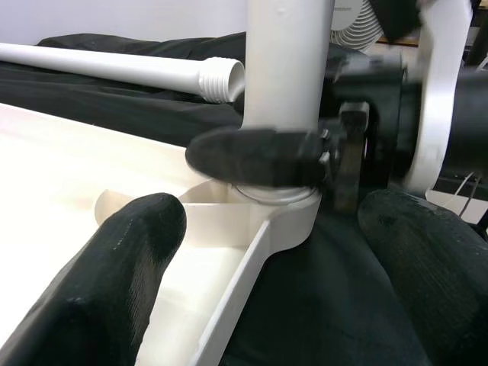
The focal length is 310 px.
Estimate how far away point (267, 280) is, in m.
0.175
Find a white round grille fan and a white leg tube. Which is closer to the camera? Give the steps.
White round grille fan: at (345, 34), depth ≈ 55.8 cm
White leg tube: at (288, 30), depth ≈ 12.1 cm
Comparison: 12.1 < 55.8
Answer: white leg tube
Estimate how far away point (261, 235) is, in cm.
14.4
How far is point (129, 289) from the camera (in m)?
0.061
